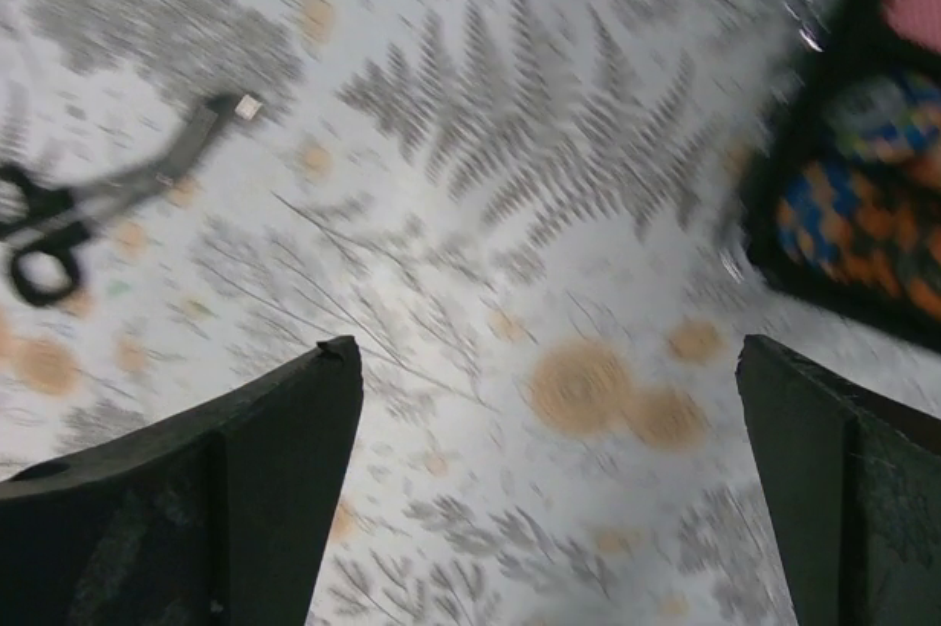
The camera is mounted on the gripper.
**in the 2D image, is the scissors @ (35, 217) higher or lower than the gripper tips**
Higher.

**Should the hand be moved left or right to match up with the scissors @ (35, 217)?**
Left.

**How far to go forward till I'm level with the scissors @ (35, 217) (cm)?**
~12.3 centimeters.

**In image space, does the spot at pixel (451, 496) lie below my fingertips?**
Yes.

